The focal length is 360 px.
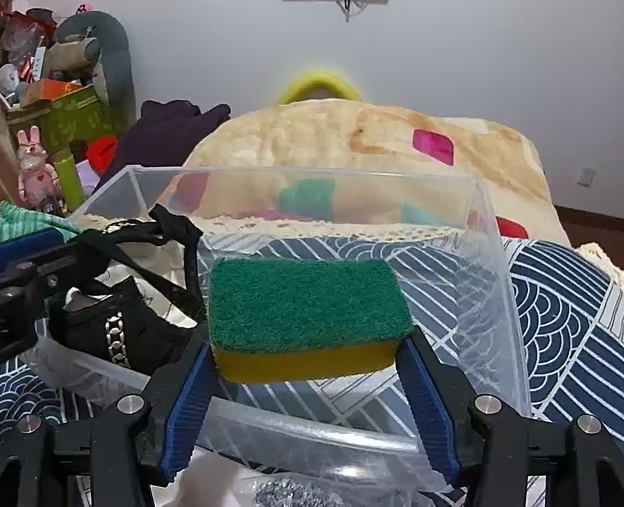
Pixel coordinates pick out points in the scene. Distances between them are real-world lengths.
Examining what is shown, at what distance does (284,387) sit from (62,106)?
152.5 centimetres

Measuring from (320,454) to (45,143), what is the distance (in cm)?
165.1

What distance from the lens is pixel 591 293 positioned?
0.620 feet

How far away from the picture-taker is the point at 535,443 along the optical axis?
0.065 meters

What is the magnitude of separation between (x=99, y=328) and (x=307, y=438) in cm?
9.6

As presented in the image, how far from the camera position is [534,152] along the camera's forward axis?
0.667m

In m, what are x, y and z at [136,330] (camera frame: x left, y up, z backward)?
(0.074, -0.033, -0.140)

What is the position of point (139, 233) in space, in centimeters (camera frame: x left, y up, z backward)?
(9.8, 1.1, -19.1)

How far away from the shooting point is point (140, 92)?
151.2 cm

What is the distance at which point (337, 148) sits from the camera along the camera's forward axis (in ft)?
2.060

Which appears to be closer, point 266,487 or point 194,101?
point 266,487

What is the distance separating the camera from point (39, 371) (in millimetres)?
172

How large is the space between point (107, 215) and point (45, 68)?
1684 mm

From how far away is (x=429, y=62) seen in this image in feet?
4.051

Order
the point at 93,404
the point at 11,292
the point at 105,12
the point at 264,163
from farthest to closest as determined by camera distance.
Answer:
the point at 105,12 > the point at 264,163 > the point at 93,404 > the point at 11,292

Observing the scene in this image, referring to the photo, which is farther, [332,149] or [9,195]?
[9,195]

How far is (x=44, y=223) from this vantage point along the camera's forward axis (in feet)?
0.544

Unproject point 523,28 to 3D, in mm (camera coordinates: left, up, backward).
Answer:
(-832, 871, -1045)

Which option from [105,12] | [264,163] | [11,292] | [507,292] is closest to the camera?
[11,292]

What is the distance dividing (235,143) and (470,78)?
1081mm

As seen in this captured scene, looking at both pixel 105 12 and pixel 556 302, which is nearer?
pixel 556 302

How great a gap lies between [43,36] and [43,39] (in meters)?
0.028

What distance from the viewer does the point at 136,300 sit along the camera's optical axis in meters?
0.145
